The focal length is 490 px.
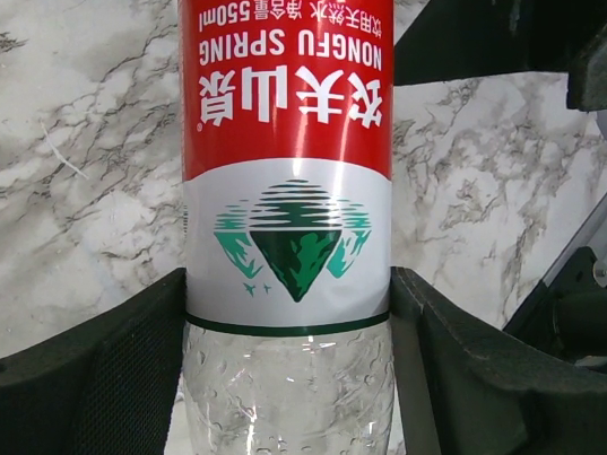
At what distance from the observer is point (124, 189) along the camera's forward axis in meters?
0.303

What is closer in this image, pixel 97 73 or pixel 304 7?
pixel 304 7

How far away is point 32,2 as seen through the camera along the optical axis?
294 mm

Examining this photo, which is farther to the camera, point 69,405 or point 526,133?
point 526,133

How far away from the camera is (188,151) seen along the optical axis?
124 mm

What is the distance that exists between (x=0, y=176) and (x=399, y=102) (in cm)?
31.5

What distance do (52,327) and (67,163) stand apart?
0.310ft

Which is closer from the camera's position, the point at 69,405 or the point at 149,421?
the point at 69,405

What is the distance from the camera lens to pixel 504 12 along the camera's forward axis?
0.209 metres

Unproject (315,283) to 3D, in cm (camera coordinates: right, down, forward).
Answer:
(0.3, 1.3, 11.4)

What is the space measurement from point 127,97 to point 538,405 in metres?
0.312

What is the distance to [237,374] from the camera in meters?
0.118

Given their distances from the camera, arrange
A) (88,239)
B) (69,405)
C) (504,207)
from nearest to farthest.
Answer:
(69,405) → (88,239) → (504,207)

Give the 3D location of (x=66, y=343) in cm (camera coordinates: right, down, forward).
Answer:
(-4.3, 2.1, 9.0)

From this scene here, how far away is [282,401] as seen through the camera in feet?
0.383

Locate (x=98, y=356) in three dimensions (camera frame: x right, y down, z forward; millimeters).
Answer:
(-35, 22, 84)

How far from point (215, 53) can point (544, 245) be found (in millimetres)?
482

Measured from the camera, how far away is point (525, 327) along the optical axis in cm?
46.4

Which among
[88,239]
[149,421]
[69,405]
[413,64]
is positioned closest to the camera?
[69,405]

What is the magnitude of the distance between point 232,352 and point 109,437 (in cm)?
3.6

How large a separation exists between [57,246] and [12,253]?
22 mm

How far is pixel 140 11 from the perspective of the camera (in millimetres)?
328

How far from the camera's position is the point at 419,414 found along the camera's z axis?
0.107 metres
